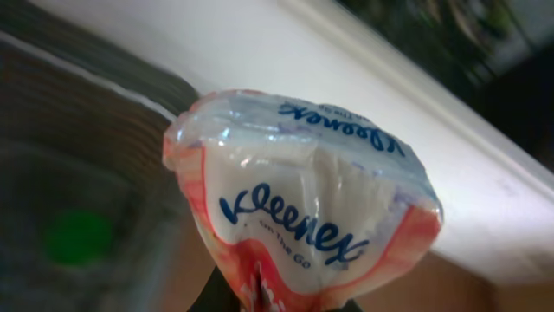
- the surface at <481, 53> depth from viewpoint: 133.3 cm
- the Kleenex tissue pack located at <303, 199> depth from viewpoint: 6.8 cm
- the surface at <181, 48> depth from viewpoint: 47.2 cm
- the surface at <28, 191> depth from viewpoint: 41.7 cm
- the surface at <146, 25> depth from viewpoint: 44.9 cm
